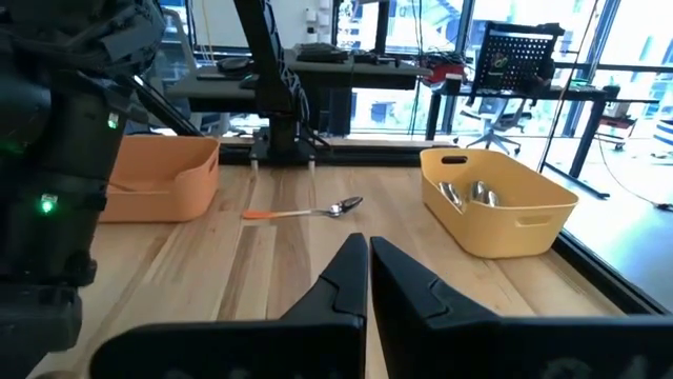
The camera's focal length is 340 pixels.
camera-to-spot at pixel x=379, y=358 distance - 0.29 m
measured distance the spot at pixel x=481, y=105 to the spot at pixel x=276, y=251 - 3.33 m
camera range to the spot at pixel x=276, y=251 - 0.41 m
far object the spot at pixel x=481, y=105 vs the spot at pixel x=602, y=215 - the spot at pixel x=481, y=105
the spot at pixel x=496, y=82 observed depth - 2.15 m
